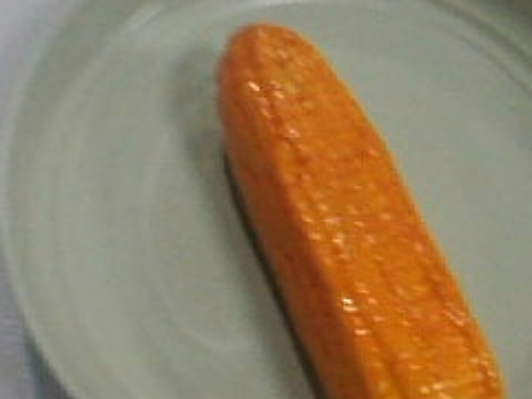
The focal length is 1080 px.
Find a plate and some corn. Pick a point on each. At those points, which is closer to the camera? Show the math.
Plate: pixel (528, 134), depth ≈ 34.2 cm
Corn: pixel (402, 360), depth ≈ 26.7 cm
Comparison: 26.7 < 34.2
Answer: corn
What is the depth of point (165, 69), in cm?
32.7
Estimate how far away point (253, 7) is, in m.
0.341
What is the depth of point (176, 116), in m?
0.323
